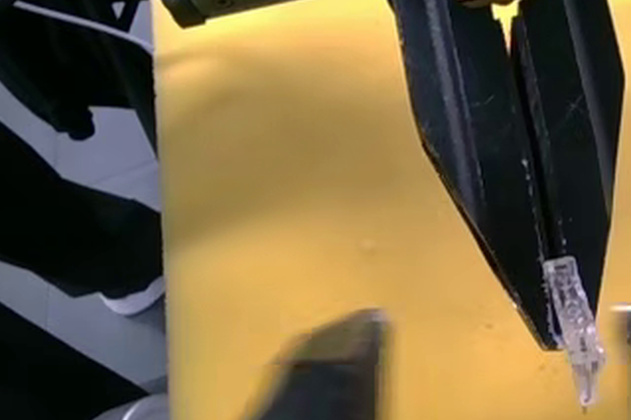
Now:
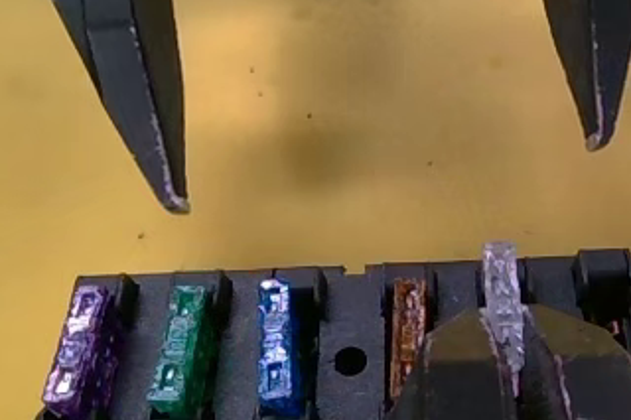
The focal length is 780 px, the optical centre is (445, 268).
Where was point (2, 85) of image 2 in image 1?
hidden
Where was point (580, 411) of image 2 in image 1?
on the gripper
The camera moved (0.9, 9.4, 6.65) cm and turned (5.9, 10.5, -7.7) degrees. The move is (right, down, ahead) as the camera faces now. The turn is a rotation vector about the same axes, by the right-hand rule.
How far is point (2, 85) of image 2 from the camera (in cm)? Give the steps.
Match in image 1: hidden, so can't triangulate
Depth ≈ 18.4 cm
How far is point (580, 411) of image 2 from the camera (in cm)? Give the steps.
Match in image 1: it moves with the camera, so can't triangulate
Depth ≈ 7.2 cm
